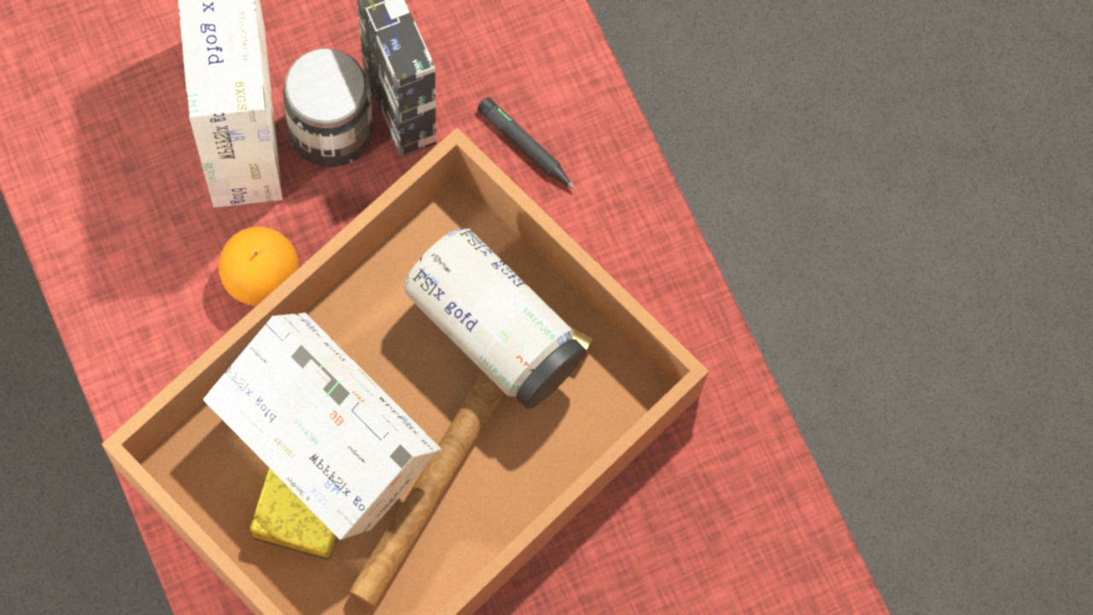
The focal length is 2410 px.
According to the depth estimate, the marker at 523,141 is 2.11 meters from the camera.
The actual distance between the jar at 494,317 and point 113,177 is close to 0.38 meters.
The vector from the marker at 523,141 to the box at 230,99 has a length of 0.31 meters.
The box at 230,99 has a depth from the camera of 1.91 meters.
